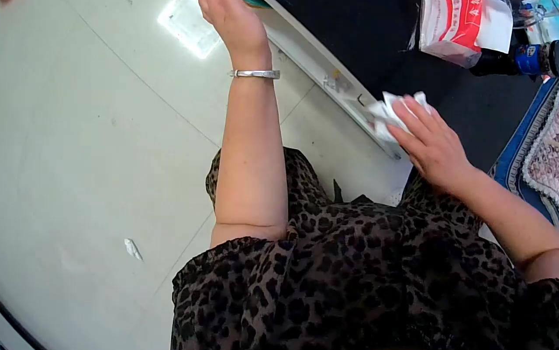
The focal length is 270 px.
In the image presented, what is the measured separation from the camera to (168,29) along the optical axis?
0.656m

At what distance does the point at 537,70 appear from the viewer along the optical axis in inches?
10.02

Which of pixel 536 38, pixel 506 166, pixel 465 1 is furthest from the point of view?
pixel 506 166

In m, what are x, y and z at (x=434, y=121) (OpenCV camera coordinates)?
(0.215, -0.072, 0.325)

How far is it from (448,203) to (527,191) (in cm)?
38.9

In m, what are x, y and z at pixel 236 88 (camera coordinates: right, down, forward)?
(-0.051, -0.096, 0.293)

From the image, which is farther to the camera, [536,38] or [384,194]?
[384,194]

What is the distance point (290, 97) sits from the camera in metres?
0.721

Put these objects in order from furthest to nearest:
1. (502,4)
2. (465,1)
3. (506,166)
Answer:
(506,166) → (465,1) → (502,4)

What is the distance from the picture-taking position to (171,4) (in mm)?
634

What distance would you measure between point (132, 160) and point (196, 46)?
386 mm

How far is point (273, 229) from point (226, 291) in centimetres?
11.9

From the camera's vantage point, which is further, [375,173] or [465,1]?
[375,173]

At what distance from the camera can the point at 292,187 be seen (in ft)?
1.433

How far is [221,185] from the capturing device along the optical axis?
1.133 feet

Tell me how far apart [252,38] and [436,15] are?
9.87 inches

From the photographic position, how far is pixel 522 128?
25.73 inches

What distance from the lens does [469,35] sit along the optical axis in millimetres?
231

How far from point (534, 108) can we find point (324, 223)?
0.974 meters

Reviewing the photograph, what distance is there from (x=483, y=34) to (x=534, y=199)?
2.078 ft

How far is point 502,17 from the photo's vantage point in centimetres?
19.2

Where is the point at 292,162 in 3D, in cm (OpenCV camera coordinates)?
(2.2, -2.1, 45.7)

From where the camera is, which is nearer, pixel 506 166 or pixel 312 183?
pixel 312 183
